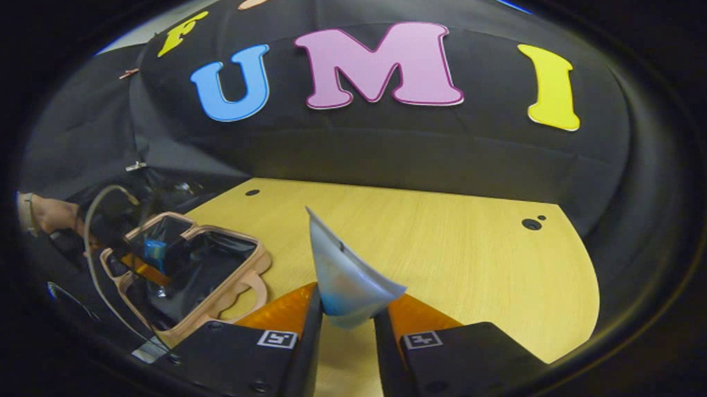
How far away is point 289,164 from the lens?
70.1cm

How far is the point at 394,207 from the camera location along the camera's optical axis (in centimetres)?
54.3

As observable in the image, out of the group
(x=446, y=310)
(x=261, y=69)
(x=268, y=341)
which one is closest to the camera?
(x=268, y=341)

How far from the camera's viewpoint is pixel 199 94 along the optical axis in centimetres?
49.6

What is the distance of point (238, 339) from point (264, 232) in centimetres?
46.6

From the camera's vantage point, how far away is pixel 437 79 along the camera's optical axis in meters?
0.378

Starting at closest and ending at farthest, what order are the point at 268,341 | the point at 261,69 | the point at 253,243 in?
the point at 268,341
the point at 253,243
the point at 261,69

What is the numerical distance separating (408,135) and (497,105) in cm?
27.5

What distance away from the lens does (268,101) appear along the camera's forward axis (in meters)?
0.545

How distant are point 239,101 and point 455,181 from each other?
75.1cm

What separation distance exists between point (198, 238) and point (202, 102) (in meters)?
0.578

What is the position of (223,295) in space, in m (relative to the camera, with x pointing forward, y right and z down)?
(0.237, -0.198, 0.163)

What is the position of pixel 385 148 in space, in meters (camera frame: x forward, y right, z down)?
(0.562, 0.089, -0.157)

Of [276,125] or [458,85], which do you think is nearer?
[458,85]

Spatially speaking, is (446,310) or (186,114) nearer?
(446,310)

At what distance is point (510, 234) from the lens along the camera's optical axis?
0.385 m

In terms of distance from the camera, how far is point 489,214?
18.42 inches

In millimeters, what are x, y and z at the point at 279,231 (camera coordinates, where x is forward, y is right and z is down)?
(481, -178, 89)

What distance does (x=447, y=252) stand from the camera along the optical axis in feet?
1.210

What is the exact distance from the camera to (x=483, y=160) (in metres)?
0.479

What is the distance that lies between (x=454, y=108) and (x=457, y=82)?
0.268 feet

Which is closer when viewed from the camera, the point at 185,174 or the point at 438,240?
the point at 438,240

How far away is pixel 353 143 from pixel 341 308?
53.8 centimetres
